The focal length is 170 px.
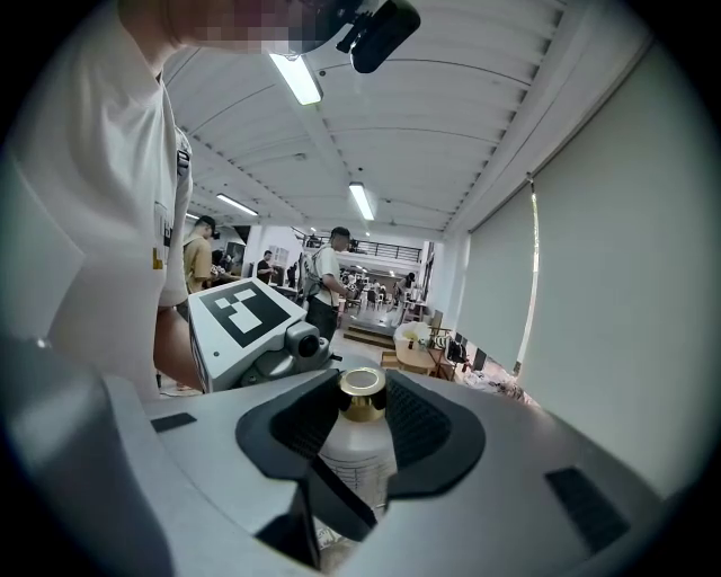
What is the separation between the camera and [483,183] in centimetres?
168.9

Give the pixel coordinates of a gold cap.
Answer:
(364, 390)

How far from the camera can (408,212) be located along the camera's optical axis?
339.1 centimetres

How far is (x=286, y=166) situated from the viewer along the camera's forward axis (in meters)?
2.29

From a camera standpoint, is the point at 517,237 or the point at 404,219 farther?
the point at 404,219

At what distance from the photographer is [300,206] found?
4.01 m

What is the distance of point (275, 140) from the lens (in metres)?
1.69

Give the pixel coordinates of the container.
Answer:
[358, 458]

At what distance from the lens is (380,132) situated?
4.855ft

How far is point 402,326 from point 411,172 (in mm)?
3218

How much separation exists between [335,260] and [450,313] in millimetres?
2487

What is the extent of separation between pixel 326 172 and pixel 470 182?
7.270 feet

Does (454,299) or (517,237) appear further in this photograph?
(454,299)

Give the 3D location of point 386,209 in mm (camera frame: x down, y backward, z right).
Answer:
(-1649, -3412, 494)

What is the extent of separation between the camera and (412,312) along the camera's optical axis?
15.271ft

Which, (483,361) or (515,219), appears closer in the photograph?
(515,219)

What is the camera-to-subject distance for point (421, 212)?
10.737 ft

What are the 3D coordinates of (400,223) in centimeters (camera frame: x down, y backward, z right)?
(-157.7, -406.8, 92.2)

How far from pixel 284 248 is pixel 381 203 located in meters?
4.24
